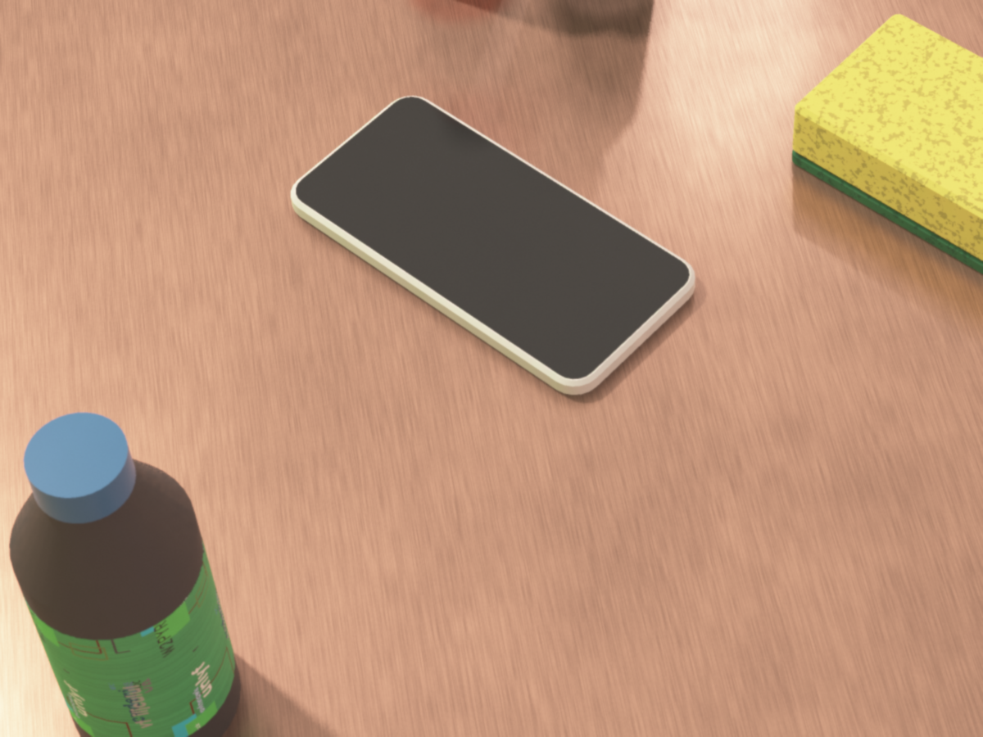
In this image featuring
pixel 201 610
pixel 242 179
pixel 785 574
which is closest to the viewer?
pixel 201 610

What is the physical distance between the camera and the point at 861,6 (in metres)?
0.97

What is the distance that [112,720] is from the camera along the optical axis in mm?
749

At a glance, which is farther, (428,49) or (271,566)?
(428,49)

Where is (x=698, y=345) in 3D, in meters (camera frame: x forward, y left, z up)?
(0.867, -0.075, 0.008)

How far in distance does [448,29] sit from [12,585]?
0.986 feet

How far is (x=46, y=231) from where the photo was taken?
919 mm

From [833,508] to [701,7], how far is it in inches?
9.83

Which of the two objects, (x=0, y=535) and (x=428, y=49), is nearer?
(x=0, y=535)

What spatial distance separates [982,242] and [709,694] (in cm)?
20.5

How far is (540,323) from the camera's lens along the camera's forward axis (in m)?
0.87

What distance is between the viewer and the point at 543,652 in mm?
793

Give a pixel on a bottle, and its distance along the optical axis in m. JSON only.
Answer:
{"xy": [121, 588], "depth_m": 0.696}

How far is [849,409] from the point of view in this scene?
0.85 metres

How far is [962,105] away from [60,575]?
15.43 inches

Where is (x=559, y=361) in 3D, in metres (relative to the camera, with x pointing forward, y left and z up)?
(0.856, -0.024, 0.002)

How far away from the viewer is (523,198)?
90.4 cm

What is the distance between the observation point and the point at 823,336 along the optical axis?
867 millimetres
